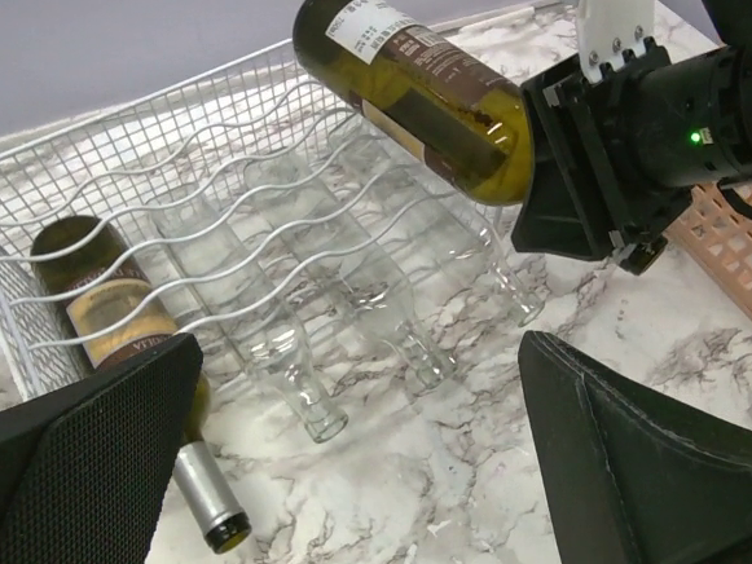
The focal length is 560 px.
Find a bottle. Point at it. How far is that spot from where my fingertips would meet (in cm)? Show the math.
Where the fingertips would meet: at (358, 344), depth ≈ 14.9 cm
Bottle: at (439, 101), depth ≈ 35.6 cm
Ahead = object depth - fingertip depth = 35.6 - 14.9 = 20.7 cm
Right of the fingertips ≈ 4.1 cm
Down from the fingertips ≈ -12.8 cm
Total distance = √(ahead² + right² + down²) = √(20.7² + 4.1² + (-12.8)²) = 24.7 cm
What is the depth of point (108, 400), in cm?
9.9
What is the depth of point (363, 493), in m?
0.413
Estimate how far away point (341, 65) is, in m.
0.393
